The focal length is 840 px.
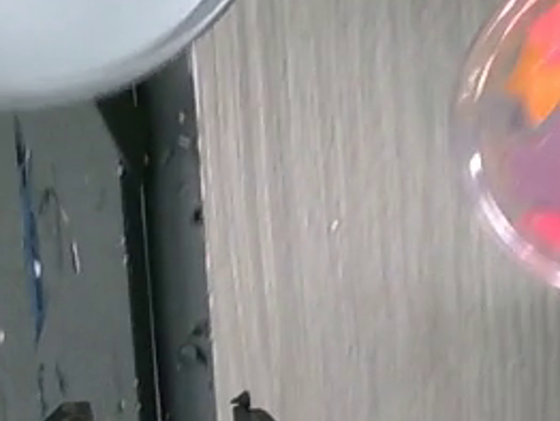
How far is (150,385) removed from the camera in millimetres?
361

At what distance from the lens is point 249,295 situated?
0.321 metres

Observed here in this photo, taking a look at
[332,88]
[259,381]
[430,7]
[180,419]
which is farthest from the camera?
[180,419]

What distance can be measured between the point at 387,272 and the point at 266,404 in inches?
2.88

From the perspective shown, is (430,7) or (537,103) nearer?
(537,103)

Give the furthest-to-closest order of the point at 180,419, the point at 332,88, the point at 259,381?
the point at 180,419 → the point at 259,381 → the point at 332,88

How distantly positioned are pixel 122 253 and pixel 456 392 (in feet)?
0.503

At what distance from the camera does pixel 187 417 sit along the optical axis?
13.94 inches

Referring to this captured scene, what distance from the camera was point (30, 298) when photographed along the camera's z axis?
0.385 metres

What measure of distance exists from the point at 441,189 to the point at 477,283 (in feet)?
0.105

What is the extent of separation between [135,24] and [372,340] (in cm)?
19.8

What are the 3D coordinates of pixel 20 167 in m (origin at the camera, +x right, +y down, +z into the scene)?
(-0.121, -0.020, 0.384)

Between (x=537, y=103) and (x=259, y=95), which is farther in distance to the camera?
(x=259, y=95)

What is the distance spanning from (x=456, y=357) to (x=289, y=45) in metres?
0.122

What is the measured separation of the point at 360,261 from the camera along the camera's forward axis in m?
0.296

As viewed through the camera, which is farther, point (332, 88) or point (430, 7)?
point (332, 88)

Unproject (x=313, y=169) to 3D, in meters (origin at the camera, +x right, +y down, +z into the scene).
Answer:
(0.011, -0.014, 0.304)

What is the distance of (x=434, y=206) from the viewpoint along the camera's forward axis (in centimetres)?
28.0

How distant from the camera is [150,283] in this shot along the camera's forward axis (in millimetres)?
364

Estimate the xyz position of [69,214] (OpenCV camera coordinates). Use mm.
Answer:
(-94, 2, 370)

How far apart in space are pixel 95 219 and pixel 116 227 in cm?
1.2

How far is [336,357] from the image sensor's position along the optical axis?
0.302 meters

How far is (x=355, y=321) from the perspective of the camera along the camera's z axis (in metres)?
0.297
